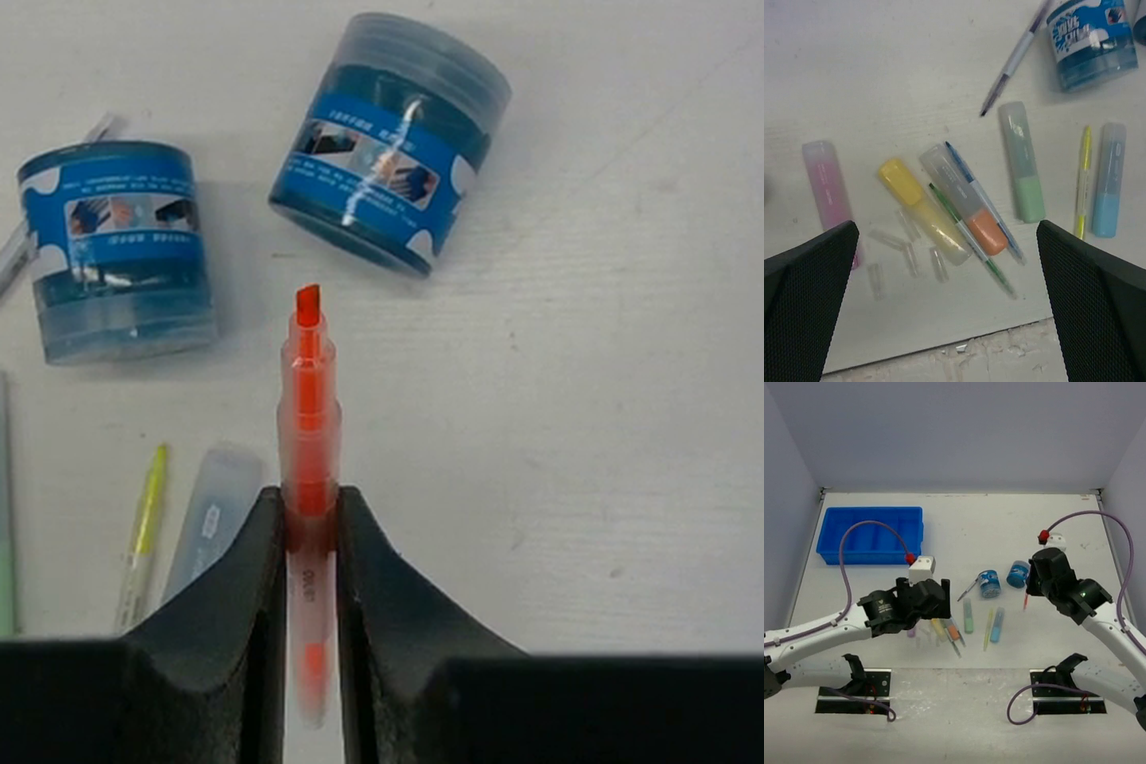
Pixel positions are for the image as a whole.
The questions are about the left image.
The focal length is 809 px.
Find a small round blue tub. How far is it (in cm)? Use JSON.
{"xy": [117, 249], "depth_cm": 27.1}
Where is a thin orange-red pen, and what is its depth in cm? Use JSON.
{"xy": [308, 402], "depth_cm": 11.7}
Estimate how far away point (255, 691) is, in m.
0.063
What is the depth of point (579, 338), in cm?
31.2
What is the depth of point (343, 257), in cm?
32.3
